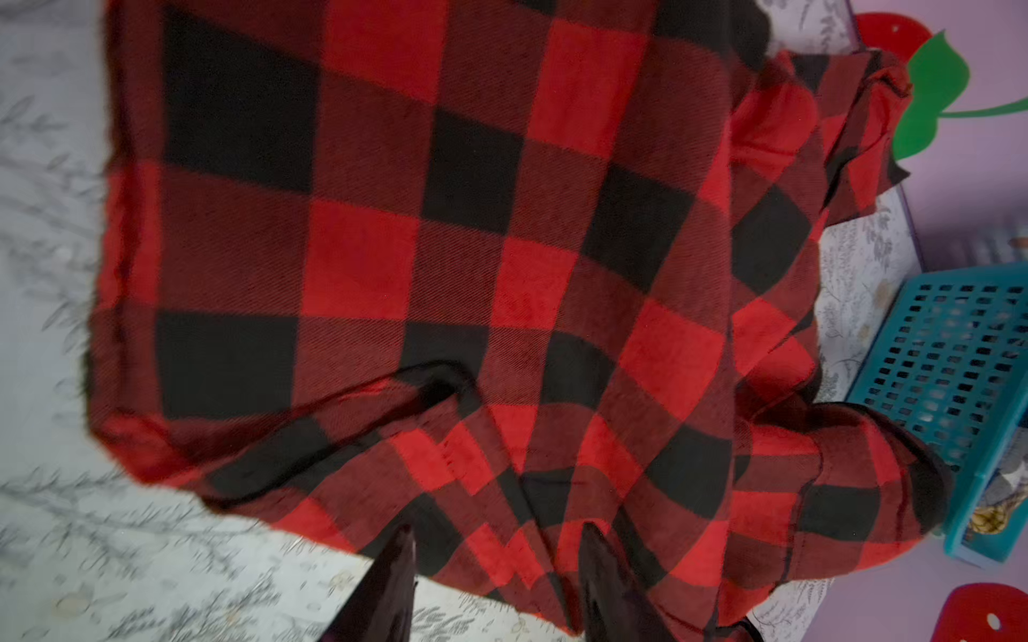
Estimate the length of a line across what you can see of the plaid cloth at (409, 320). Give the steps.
Actual span: about 35.7 cm
Opposite edges: (91, 320), (813, 320)
Span in the image = 813 - 91 = 722 px
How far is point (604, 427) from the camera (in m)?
0.20
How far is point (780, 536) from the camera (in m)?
0.25
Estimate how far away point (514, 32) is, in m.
0.14
